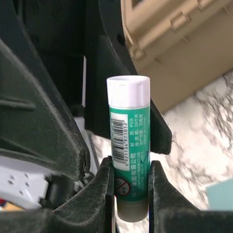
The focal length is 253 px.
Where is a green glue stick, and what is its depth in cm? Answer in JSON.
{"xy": [130, 137], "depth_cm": 11.5}
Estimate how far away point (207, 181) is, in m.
0.44
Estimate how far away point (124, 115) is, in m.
0.11
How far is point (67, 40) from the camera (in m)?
0.16
